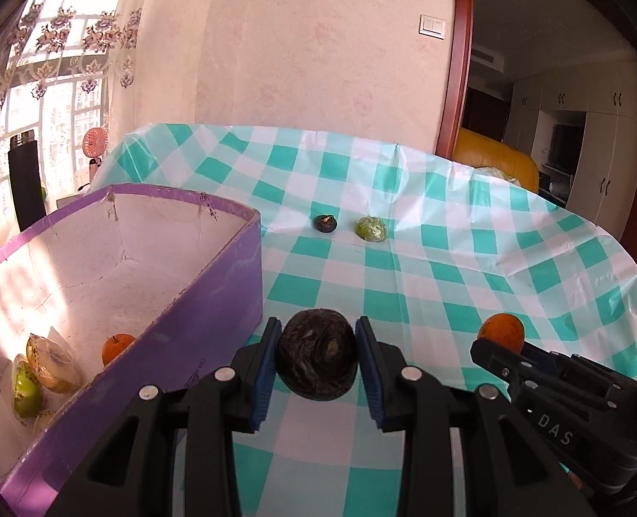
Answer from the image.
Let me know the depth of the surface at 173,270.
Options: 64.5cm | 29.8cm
29.8cm

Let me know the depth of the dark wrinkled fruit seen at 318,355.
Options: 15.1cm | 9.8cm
9.8cm

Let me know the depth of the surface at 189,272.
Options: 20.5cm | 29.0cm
29.0cm

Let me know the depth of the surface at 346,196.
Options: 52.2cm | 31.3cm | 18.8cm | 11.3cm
52.2cm

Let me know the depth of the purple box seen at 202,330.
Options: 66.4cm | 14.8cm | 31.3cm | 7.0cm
14.8cm

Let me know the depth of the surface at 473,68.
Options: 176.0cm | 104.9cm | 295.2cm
295.2cm

